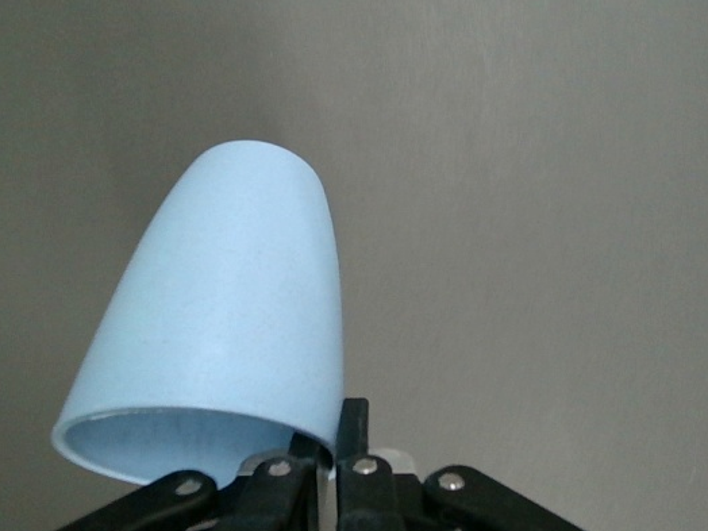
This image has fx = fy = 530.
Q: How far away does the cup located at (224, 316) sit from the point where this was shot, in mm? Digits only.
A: 136
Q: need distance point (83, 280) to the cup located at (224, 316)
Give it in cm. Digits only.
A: 20.2
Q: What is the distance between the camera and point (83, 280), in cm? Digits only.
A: 29.9
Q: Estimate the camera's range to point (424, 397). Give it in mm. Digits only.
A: 290
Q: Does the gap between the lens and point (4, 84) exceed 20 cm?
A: Yes
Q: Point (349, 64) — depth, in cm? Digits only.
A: 29.4
